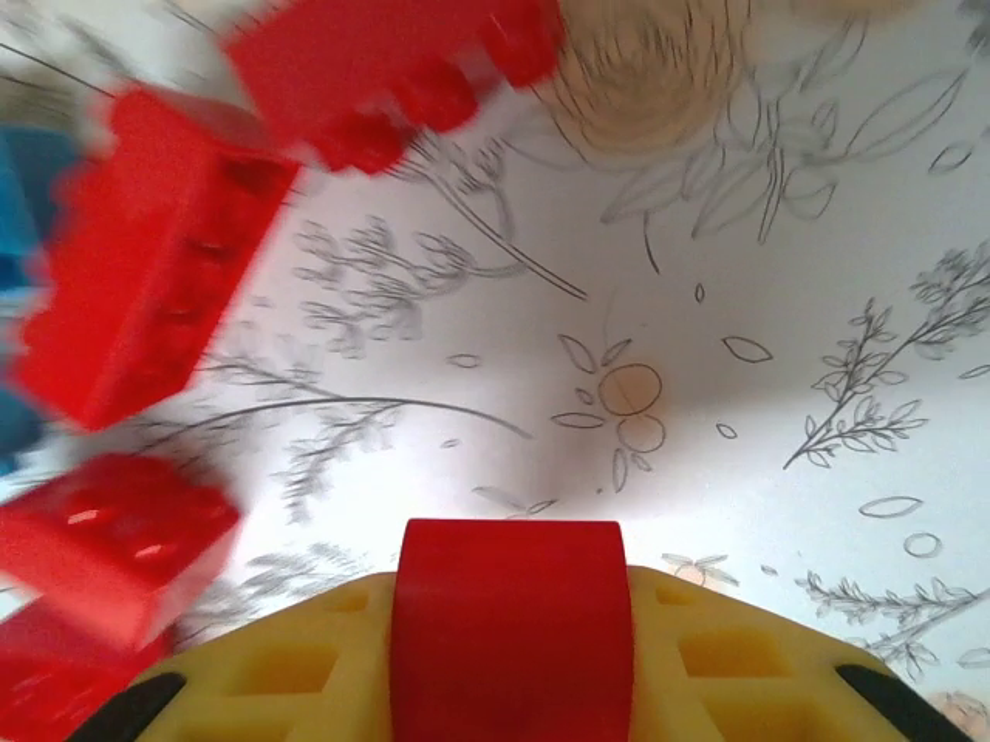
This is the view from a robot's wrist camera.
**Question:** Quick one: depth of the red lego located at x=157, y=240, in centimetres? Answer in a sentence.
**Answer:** I'd estimate 10 cm.

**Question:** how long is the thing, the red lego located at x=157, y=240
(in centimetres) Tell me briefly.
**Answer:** Estimated 7 cm.

